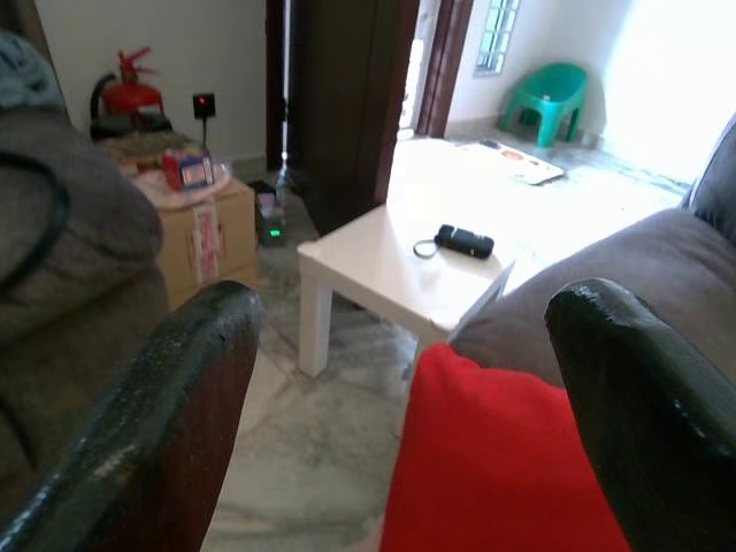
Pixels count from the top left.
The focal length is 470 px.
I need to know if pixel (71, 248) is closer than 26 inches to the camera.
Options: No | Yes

Yes

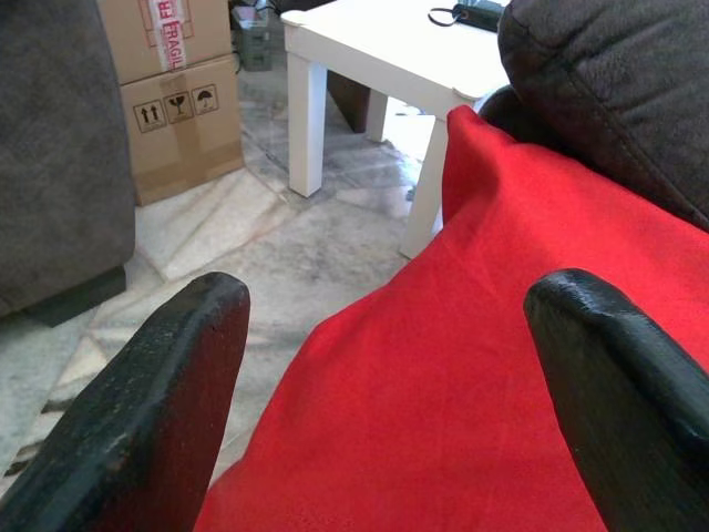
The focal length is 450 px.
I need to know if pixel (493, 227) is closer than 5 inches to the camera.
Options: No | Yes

No

